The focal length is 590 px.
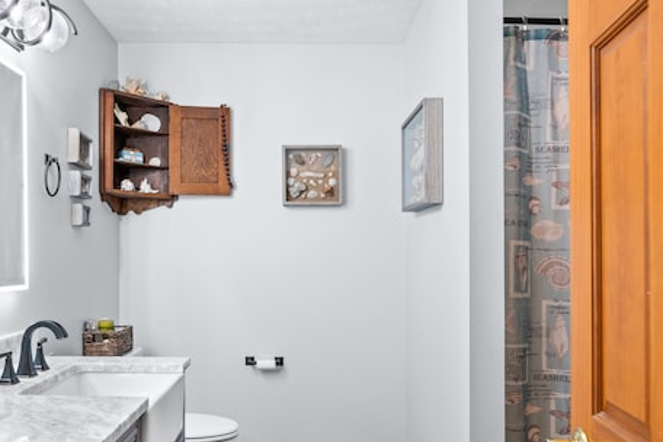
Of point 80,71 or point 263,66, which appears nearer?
point 80,71

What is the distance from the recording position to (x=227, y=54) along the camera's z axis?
331 centimetres

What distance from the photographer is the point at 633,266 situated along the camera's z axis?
2.89 ft

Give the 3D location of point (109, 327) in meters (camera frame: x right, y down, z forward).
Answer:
(-1.06, 0.51, 2.72)

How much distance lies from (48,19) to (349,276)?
196 cm

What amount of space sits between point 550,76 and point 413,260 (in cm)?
115

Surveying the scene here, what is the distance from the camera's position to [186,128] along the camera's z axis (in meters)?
3.22

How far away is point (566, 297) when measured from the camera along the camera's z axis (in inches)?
87.0

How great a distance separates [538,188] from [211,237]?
1758 millimetres

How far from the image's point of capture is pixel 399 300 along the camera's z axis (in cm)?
329

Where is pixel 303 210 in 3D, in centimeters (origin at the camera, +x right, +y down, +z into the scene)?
(-16, -6, 329)

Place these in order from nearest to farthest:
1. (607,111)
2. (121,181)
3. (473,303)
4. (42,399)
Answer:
(607,111) → (42,399) → (473,303) → (121,181)

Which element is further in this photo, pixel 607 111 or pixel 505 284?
pixel 505 284

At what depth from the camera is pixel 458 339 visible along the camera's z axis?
7.23 ft

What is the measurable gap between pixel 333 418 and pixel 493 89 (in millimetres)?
1985

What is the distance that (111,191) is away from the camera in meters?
2.93

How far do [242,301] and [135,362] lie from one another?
1.23 m

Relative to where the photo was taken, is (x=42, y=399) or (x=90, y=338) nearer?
(x=42, y=399)

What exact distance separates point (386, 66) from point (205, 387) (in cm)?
205

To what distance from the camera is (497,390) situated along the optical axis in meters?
2.08

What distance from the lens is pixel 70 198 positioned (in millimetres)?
2522

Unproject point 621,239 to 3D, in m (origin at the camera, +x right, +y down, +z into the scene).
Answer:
(0.43, 0.03, 0.92)

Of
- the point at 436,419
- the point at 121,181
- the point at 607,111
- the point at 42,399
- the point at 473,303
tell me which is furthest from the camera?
the point at 121,181
